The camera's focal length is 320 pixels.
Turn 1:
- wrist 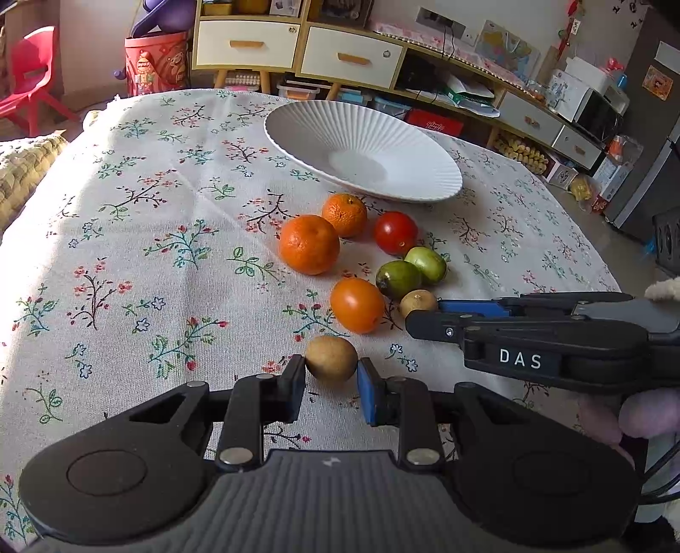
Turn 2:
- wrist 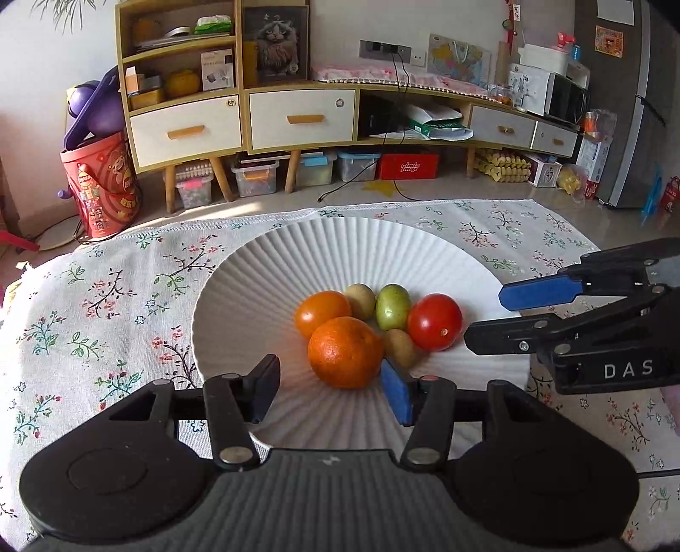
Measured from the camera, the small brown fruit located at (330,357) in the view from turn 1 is 14.7 centimeters away.
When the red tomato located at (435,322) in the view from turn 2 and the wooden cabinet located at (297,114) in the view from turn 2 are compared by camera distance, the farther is the wooden cabinet.
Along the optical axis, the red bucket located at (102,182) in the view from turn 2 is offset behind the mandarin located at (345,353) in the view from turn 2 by 64.6 centimeters.
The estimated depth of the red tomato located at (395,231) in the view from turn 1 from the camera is 23.7 centimeters.
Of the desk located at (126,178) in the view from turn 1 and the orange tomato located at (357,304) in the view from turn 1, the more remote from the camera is the desk.
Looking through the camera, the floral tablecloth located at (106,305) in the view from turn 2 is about 22.2 centimeters away.
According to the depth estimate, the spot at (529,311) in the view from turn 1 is 17.1 centimeters from the camera.
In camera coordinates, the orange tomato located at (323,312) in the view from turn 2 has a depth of 19.1 centimeters.
